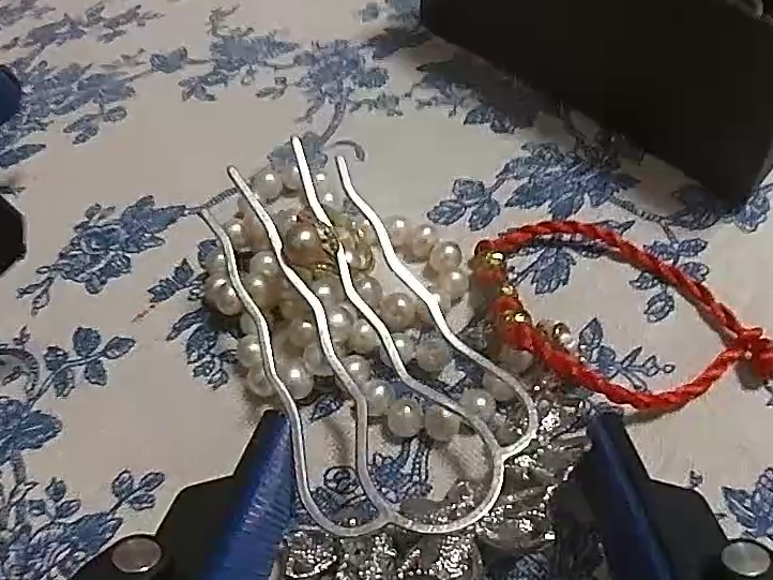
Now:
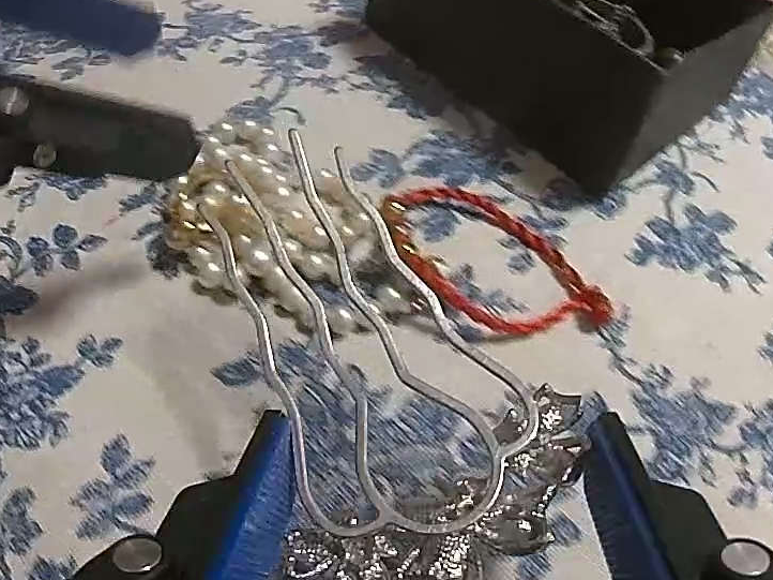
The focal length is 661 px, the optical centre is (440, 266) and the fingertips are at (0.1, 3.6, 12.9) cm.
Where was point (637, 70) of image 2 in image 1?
[767, 40]
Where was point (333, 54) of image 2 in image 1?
[390, 66]
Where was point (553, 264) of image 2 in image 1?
[699, 303]
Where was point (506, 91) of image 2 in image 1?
[602, 82]
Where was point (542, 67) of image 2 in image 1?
[648, 49]
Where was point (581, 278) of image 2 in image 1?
[735, 316]
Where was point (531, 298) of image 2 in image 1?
[679, 353]
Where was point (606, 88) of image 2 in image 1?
[727, 66]
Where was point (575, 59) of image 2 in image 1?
[682, 33]
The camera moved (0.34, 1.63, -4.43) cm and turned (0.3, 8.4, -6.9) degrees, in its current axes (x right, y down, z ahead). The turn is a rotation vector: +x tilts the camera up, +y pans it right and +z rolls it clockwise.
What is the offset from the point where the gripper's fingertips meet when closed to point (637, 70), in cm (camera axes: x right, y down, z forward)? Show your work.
Same point in image 1: (767, 40)
Lens distortion: too large to triangulate
Estimated depth: about 18.8 cm
Right of the camera: about 6.0 cm
Down from the camera: about -5.9 cm
Offset = (right, down, depth) - fingertips = (6.0, -5.9, 18.8) - (0.1, 3.6, 12.9) = (5.9, -9.5, 5.9) cm
Between the fingers? no
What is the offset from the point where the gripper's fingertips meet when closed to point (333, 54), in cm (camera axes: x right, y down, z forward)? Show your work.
Same point in image 1: (390, 66)
Lens distortion: too large to triangulate
Estimated depth: about 25.2 cm
Right of the camera: about -4.3 cm
Down from the camera: about -8.5 cm
Offset = (right, down, depth) - fingertips = (-4.3, -8.5, 25.2) - (0.1, 3.6, 12.9) = (-4.4, -12.1, 12.3) cm
Between the fingers? no
